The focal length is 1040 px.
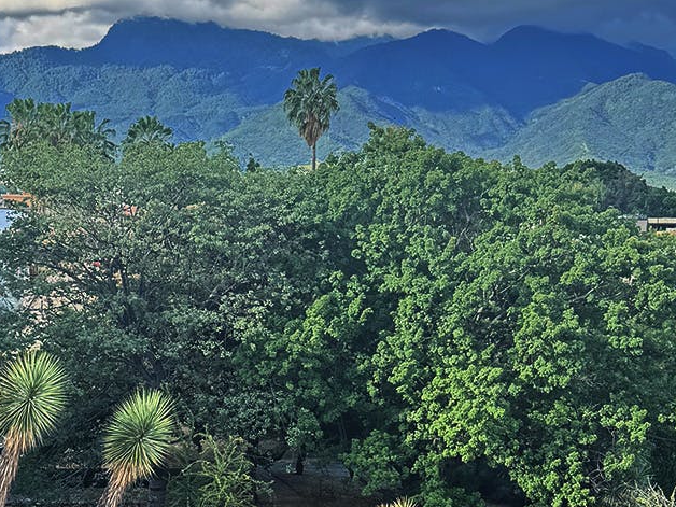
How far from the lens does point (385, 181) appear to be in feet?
67.5

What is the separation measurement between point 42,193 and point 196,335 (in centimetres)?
416

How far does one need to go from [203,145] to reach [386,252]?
4.86 m

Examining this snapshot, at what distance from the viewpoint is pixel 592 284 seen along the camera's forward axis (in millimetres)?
19111

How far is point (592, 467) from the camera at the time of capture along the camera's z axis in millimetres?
18891

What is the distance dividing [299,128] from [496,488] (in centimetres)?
2994

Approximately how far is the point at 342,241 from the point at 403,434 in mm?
4103

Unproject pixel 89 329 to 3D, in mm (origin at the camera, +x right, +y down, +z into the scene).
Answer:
(-4603, 1419, 19042)

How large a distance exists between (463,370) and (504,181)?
4.20m

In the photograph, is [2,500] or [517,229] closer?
[2,500]

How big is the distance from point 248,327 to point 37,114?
27393 millimetres

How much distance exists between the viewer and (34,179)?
20216 mm

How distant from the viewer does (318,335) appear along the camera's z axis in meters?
18.5

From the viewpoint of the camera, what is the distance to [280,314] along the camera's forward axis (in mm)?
19907

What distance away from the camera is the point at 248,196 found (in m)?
20.0

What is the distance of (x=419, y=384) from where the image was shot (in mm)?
19332

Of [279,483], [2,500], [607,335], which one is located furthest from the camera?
[279,483]

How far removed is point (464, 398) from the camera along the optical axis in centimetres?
1783

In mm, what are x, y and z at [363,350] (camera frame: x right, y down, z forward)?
(489, 1887, 20277)

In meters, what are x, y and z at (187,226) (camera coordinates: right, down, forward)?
(-2.90, -0.52, 19.93)

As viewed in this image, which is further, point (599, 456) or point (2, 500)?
point (599, 456)

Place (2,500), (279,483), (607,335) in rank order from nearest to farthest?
(2,500) < (607,335) < (279,483)
